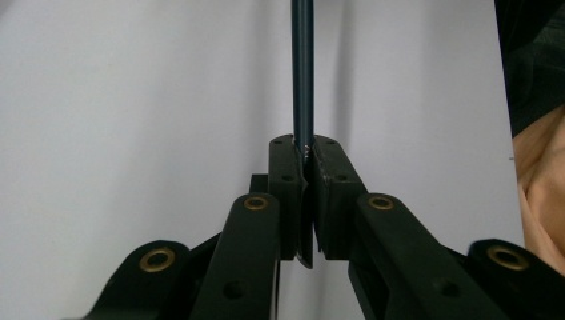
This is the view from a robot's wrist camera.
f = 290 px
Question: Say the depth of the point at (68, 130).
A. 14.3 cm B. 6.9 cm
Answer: A

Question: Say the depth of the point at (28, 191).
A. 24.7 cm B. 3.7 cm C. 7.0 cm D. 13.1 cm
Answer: D

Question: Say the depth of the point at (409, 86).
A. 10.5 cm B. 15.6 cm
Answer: B

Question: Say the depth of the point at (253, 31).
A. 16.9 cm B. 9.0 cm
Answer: A

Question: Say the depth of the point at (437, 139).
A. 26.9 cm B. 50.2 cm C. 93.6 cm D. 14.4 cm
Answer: D

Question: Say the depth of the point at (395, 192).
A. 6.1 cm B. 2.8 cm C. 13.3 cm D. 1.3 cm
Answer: C

